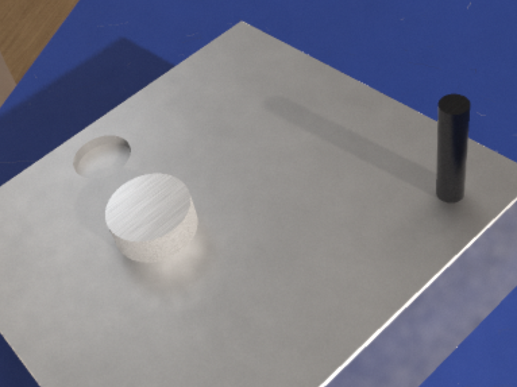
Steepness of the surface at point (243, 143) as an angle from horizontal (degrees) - 0°
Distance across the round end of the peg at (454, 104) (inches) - 0.4 in
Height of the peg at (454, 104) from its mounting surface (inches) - 1.6 in
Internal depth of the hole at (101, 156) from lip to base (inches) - 0.2 in
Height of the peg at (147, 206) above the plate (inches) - 0.5 in
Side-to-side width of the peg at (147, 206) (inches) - 1.2 in
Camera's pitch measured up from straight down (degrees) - 42°
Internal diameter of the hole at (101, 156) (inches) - 1.0 in
